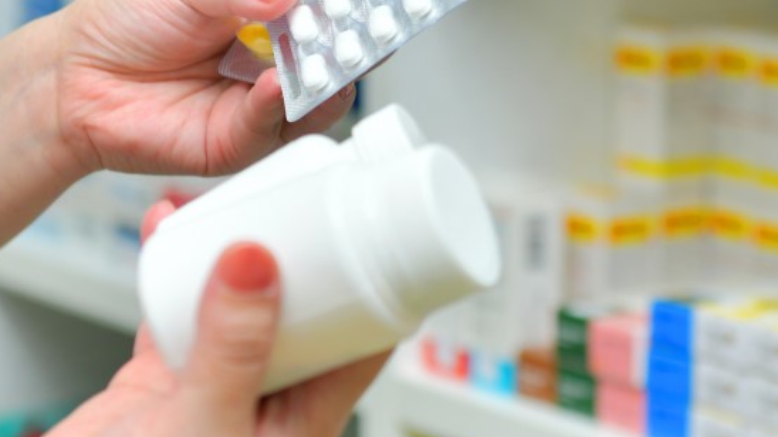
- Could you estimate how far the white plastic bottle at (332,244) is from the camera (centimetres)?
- About 84.6 cm.
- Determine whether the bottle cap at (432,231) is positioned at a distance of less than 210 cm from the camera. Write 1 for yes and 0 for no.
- 1
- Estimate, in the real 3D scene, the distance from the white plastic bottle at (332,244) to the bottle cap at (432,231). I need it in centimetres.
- I get 3.1 cm.
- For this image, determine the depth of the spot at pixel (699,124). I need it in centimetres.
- 147.0 cm, roughly.
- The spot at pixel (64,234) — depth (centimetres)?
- The depth is 170.6 cm.
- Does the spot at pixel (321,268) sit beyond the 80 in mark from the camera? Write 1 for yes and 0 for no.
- 0
